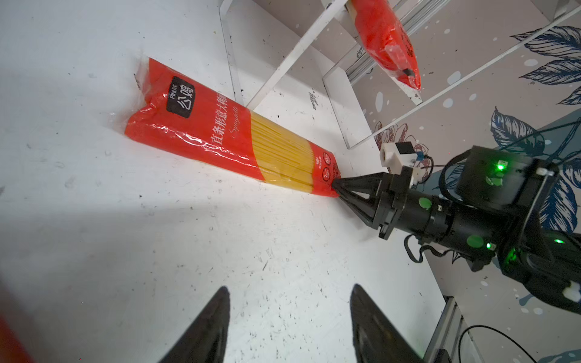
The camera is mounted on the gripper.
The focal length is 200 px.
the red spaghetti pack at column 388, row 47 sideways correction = Right by 3 inches.
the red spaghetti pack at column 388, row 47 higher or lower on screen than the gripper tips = Higher.
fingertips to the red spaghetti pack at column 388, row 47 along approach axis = 5 inches.
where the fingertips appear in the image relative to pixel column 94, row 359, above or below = Above.
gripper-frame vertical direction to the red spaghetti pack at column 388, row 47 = Up.
